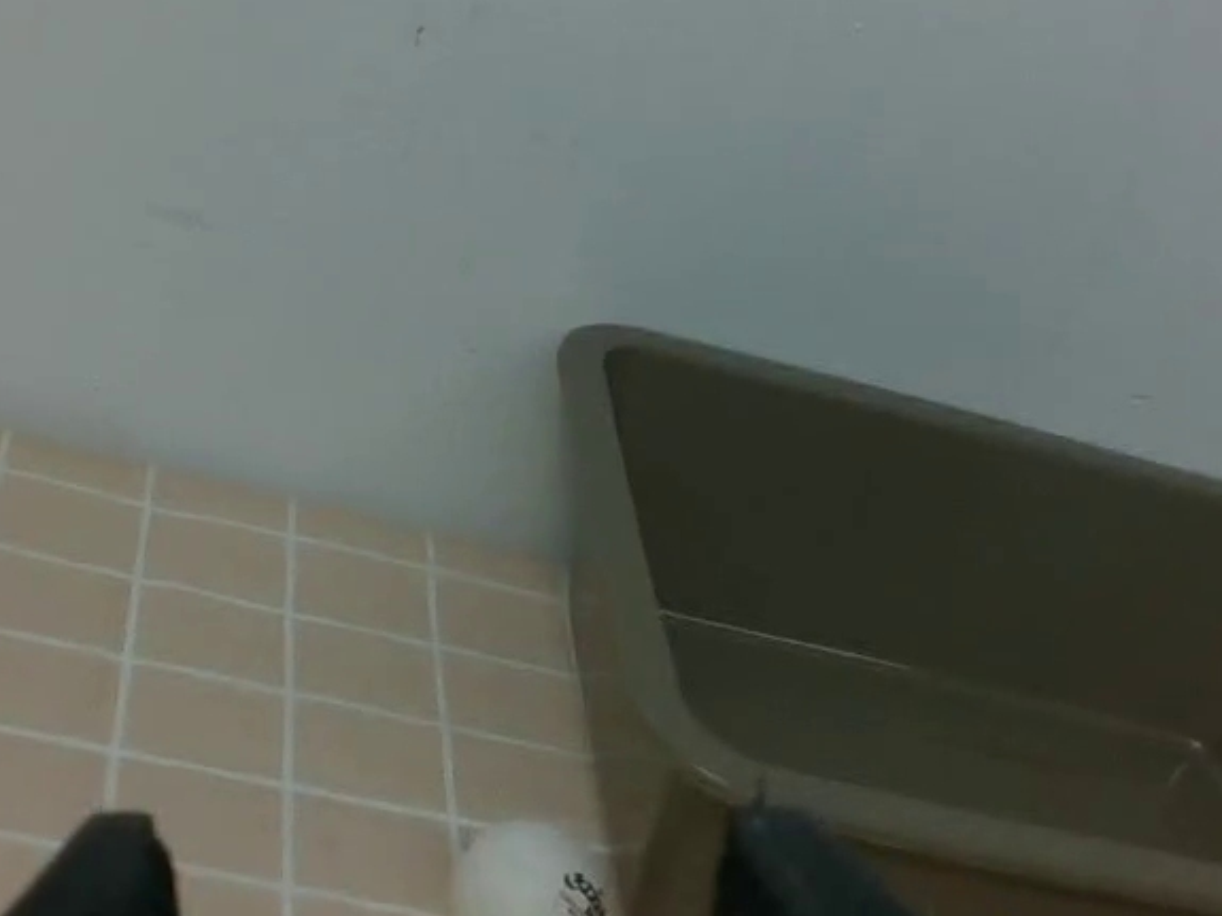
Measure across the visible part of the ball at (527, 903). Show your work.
Real size ≈ 3.9 cm
Opposite edges: (451, 903), (608, 903)
Apparent size = 608 − 451 = 157 px
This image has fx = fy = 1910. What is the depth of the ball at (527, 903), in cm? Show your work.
Distance from the camera = focal length × real size / apparent size = 1910 × 3.9 / 157 = 47.4 cm
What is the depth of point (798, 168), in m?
0.599
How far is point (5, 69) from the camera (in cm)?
56.5
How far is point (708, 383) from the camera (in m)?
0.615
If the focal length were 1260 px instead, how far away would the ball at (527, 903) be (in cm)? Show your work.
Distance from the camera = focal length × real size / apparent size = 1260 × 3.9 / 157 = 31.3 cm
